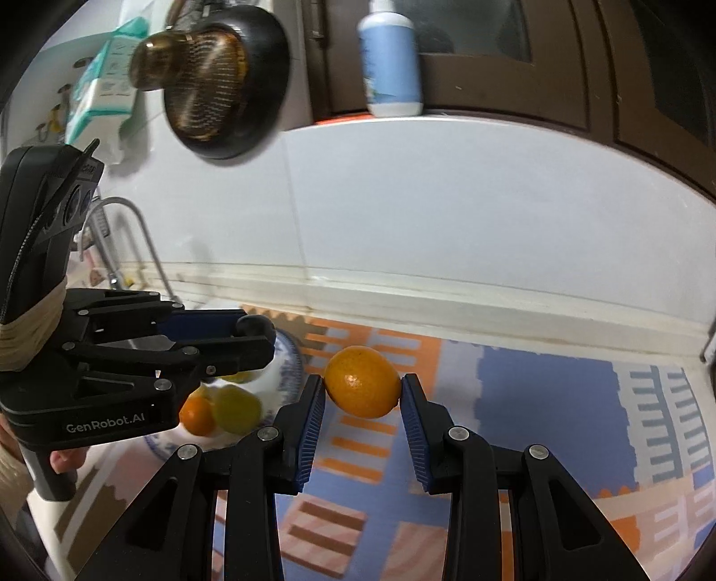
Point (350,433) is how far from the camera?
232 mm
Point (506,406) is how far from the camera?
232 mm
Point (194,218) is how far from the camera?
386 mm
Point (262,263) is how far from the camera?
398 mm
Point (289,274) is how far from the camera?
388 mm
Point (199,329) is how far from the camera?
143 mm
